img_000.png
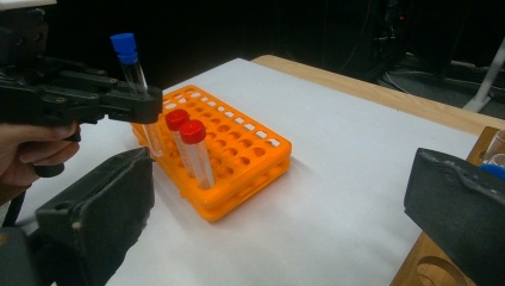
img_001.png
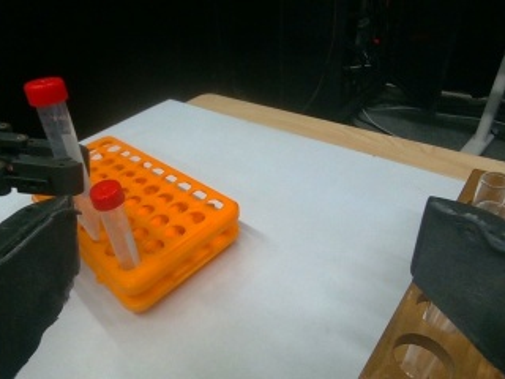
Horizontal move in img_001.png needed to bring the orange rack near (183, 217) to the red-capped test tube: left.
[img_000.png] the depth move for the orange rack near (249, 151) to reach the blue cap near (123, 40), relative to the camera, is closer
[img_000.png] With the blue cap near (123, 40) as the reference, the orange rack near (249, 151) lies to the right in the picture.
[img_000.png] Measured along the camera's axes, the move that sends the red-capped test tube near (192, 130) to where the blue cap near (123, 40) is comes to 51 millimeters to the left, 69 millimeters up and 11 millimeters back.
